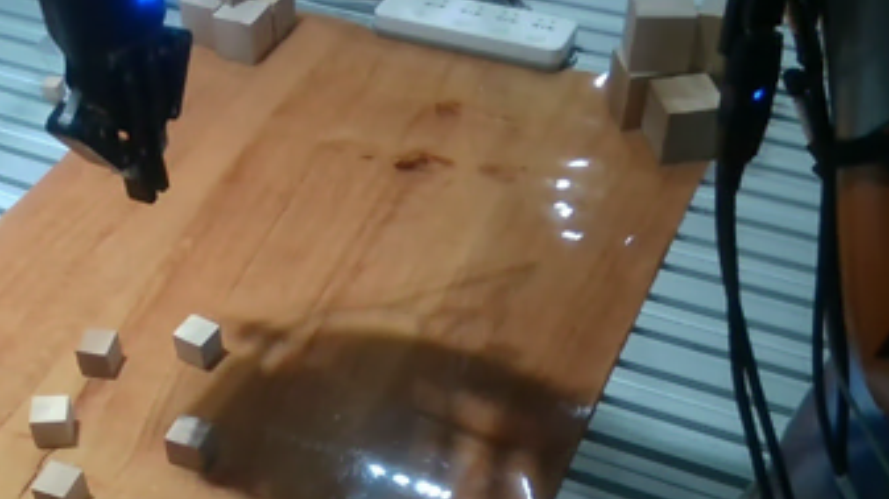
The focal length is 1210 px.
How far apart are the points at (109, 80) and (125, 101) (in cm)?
1.8
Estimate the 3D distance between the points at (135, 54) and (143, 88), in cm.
2.4
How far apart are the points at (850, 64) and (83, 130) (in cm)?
43.6
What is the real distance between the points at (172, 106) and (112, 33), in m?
0.103
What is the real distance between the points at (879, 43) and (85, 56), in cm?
44.0
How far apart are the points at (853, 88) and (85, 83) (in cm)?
43.5
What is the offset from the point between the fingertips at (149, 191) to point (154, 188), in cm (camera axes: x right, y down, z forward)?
0.5, 0.1, -1.4
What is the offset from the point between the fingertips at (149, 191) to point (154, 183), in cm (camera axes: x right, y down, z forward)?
0.6, -0.2, -1.6
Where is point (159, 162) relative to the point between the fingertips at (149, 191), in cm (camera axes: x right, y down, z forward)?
0.9, -1.6, -1.8
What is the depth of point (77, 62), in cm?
73.0
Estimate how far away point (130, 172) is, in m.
0.814
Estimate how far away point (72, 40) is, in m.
0.720
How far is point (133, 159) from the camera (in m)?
0.803
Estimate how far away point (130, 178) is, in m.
0.818
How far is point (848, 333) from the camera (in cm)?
53.1
